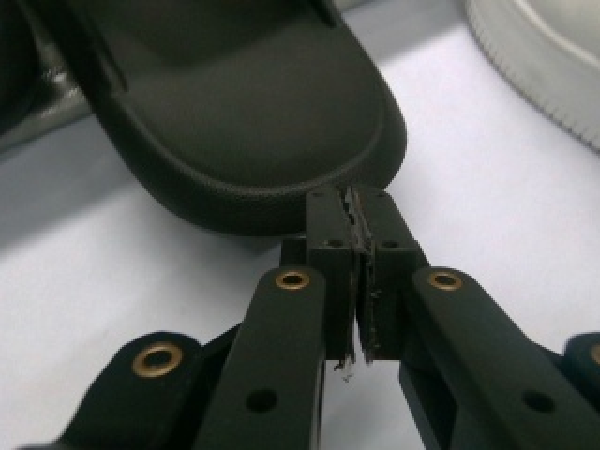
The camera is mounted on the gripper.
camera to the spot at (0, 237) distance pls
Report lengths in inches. roughly 5.5 inches
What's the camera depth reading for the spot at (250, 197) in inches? roughly 4.0 inches
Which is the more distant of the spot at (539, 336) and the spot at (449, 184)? the spot at (449, 184)
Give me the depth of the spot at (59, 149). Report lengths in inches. roughly 6.3 inches
